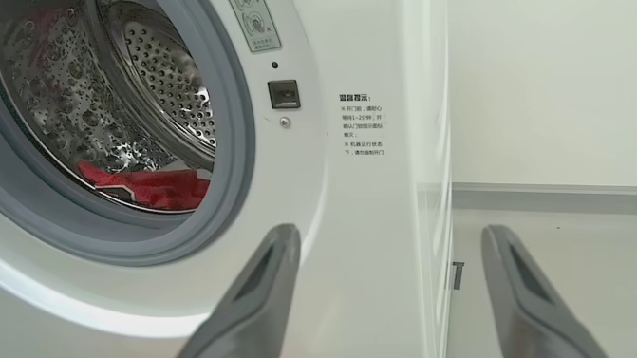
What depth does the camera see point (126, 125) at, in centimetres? About 79.2 cm.
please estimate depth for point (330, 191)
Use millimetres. About 355 mm.
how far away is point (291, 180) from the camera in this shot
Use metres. About 0.380 m.
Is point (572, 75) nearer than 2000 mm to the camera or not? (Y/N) Y.
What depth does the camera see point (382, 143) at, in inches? About 12.9 in.
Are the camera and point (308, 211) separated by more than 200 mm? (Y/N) Y.
